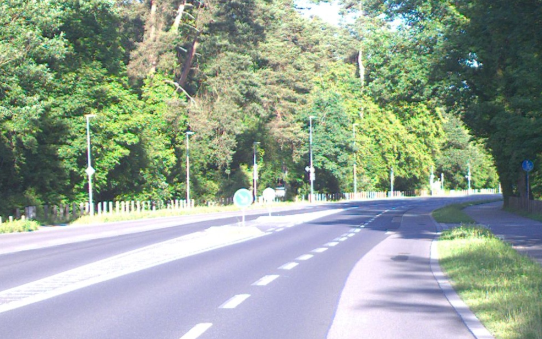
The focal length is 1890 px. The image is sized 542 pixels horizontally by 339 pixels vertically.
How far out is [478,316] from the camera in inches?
878

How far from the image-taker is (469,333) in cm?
1951

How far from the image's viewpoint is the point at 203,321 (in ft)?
67.6

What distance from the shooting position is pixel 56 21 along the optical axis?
2856 inches

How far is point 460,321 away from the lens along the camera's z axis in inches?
849

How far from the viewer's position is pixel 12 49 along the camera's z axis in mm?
69659
